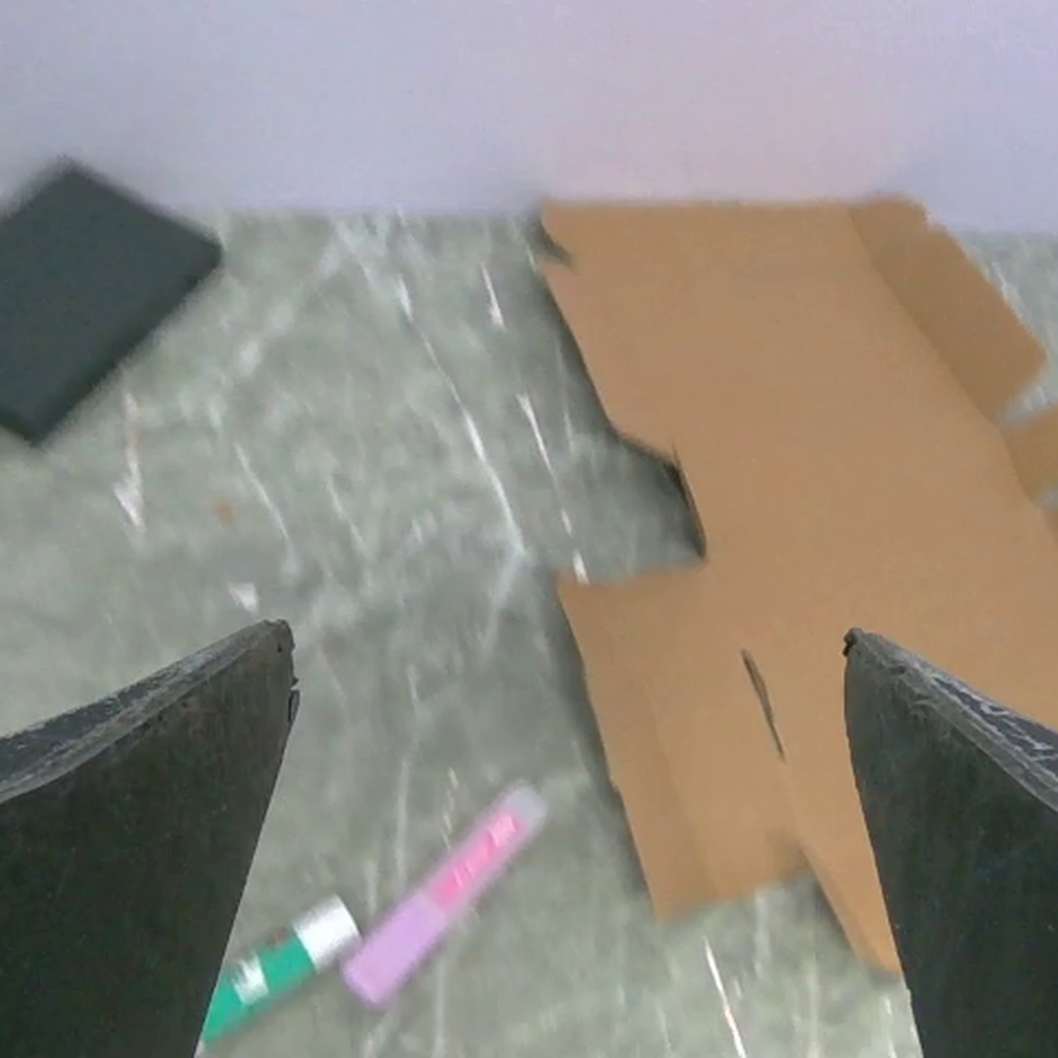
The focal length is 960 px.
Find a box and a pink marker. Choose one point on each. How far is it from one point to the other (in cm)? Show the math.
Box: at (810, 353), depth ≈ 69.6 cm
Pink marker: at (415, 926), depth ≈ 40.5 cm
Gap in the image plane ≈ 37.9 cm
Depth gap = 69.6 - 40.5 = 29.1 cm
Straight-line distance = √(gap in the image plane² + depth gap²) = √(37.9² + 29.1²) = 47.8 cm
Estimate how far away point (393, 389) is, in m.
0.562
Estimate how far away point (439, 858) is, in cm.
43.8
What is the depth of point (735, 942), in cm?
46.2
